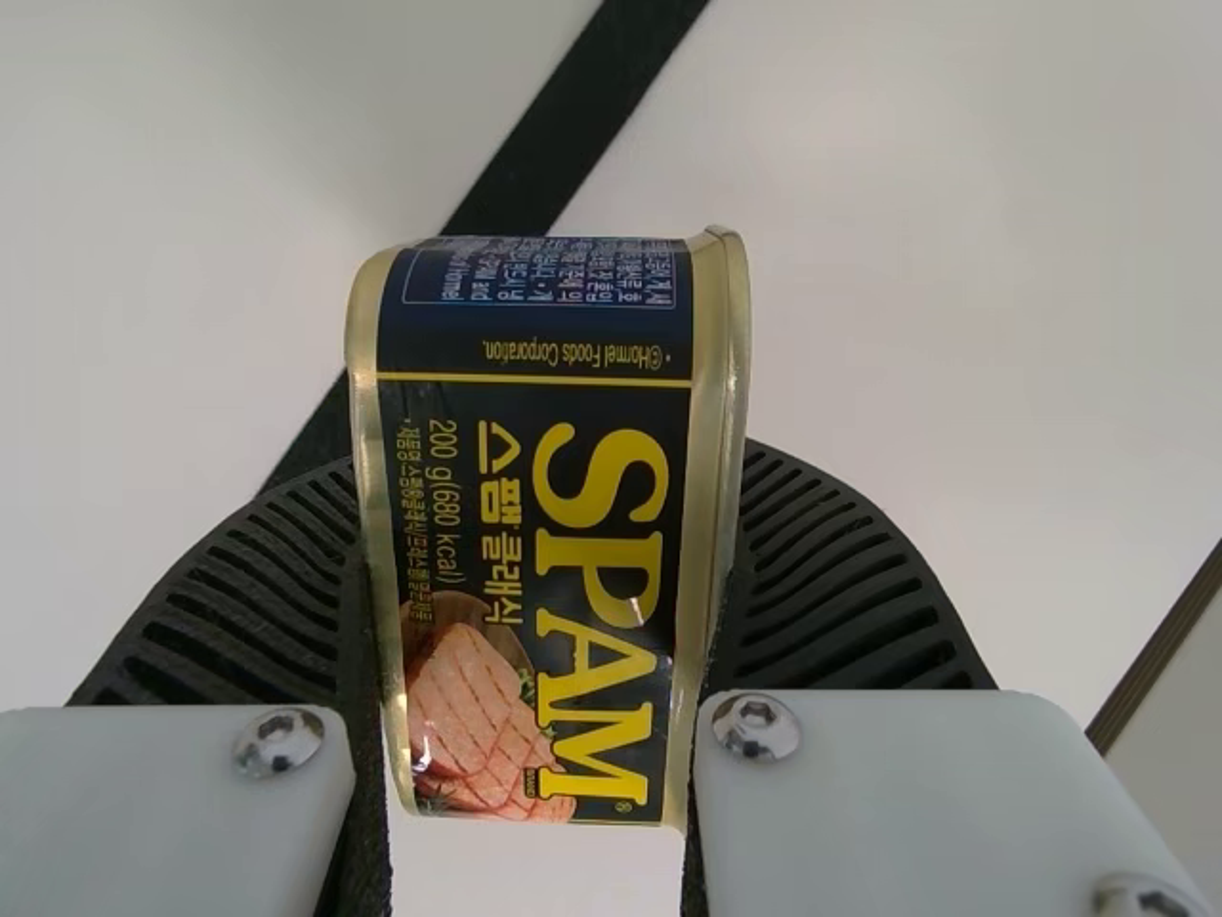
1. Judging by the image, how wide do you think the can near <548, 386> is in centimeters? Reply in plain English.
Around 4.4 cm, I'd say.
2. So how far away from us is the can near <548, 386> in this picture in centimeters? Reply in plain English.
8.4 cm.
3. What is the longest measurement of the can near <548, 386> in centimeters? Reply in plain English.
7.8 cm end to end.
